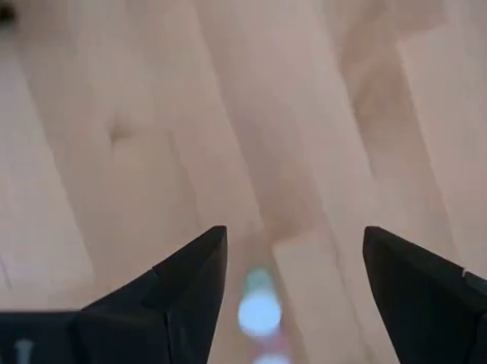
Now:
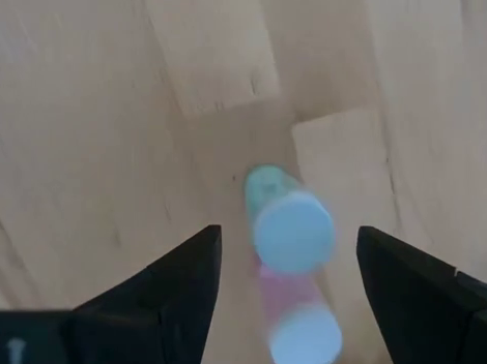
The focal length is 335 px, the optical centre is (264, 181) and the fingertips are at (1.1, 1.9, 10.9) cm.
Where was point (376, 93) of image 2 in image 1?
[322, 220]
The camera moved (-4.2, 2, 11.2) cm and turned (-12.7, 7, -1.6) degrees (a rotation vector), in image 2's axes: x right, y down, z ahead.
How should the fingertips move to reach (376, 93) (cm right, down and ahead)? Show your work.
In image 1: (322, 220)
Lens distortion: small
With the camera's turn undone = (322, 220) rotated by (12.7, -7, 1.6) degrees = (280, 146)
Shift in x = 280 - 376 = -96 px
Pixels from centre = 280 - 264 = 16 px
Depth = (focal length * move right - pixels from centre * move ahead) / shift = (335 * (-4.2) - 16 * 11.2) / (-96) = (-1407 - 179.2) / (-96) = -1586.2 / (-96) = 16.5 cm
Right of the camera = (x - centre x) * depth / focal length = (376 - 264) * 16.5 / 335 = 5.5 cm
Down from the camera = (y - centre y) * depth / focal length = (93 - 181) * 16.5 / 335 = -4.3 cm
Offset = (right, down, depth) - fingertips = (5.5, -4.3, 16.5) - (1.1, 1.9, 10.9) = (4.4, -6.2, 5.6) cm
Between the fingers? no
